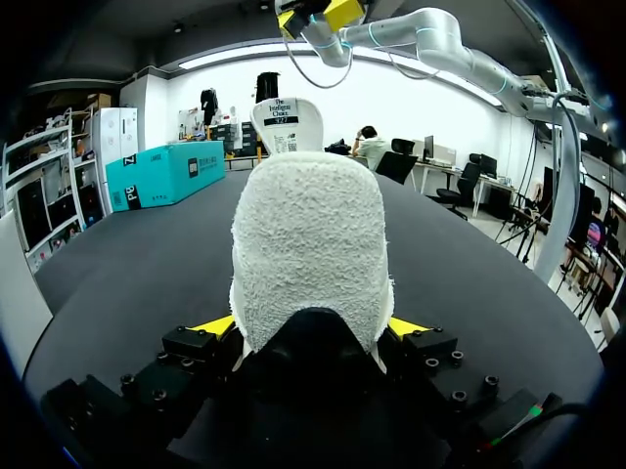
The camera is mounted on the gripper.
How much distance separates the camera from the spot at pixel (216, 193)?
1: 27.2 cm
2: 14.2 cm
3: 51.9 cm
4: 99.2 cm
3
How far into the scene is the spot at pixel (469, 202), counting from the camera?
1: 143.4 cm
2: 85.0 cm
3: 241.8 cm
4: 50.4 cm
3
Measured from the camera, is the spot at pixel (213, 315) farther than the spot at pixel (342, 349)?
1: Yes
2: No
1
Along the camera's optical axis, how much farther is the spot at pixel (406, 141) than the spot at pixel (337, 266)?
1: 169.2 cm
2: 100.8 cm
1
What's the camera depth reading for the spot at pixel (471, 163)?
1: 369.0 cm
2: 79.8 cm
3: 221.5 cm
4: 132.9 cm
3
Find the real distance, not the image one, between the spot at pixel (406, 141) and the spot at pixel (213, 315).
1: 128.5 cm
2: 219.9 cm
2
